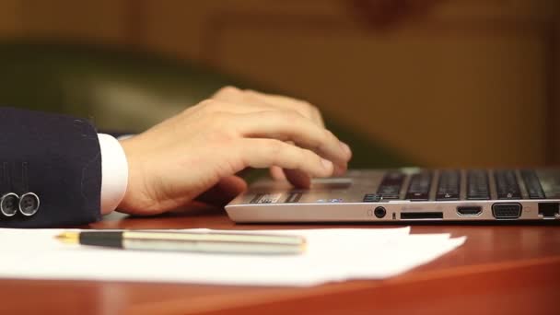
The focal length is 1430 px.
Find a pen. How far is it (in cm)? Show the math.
Location: (189, 241)
Edge pixels: (56, 238), (305, 245)
Span in the image = sqrt((305 - 56)^2 + (245 - 238)^2) = 249 px
Physical span: about 12.6 cm
Distance from the camera = focal length * physical span / span in the image = 1430 * 12.6 / 249 = 72.4 cm
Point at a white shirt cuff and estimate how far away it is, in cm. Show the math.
Location: (112, 172)
Edge pixels: (110, 135), (112, 210)
Span in the image = sqrt((112 - 110)^2 + (210 - 135)^2) = 75 px
Physical span: about 4.7 cm
Distance from the camera = focal length * physical span / span in the image = 1430 * 4.7 / 75 = 89.6 cm
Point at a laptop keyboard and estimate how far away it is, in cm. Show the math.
Location: (454, 186)
Edge pixels: (364, 197), (539, 182)
Span in the image = sqrt((539 - 364)^2 + (197 - 182)^2) = 176 px
Physical span: about 11.3 cm
Distance from the camera = focal length * physical span / span in the image = 1430 * 11.3 / 176 = 91.8 cm
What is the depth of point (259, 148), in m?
0.903
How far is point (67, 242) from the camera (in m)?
0.746
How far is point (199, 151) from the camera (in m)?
0.897
